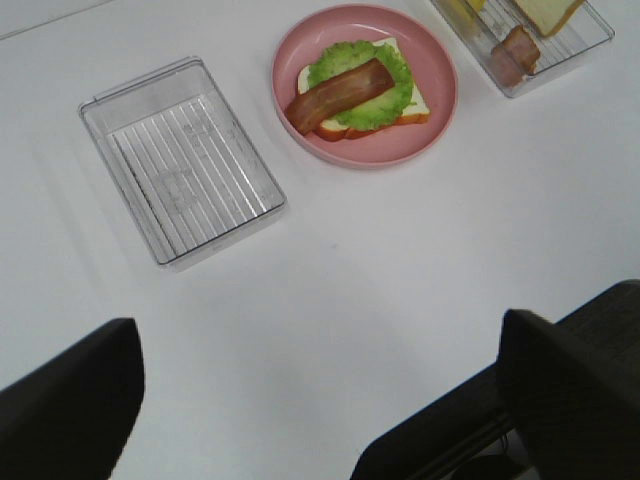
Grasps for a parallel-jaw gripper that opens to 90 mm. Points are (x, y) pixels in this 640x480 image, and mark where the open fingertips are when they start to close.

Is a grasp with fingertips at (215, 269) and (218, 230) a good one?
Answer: Yes

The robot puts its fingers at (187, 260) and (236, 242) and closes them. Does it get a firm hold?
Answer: No

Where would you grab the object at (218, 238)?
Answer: [[180, 246], [197, 282]]

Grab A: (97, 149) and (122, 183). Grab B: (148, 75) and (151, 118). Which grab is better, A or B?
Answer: B

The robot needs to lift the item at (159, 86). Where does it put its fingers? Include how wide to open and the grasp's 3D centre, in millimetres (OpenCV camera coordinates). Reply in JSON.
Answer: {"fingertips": [[190, 102], [234, 82]], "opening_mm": 52, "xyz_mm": [-114, -136, 535]}

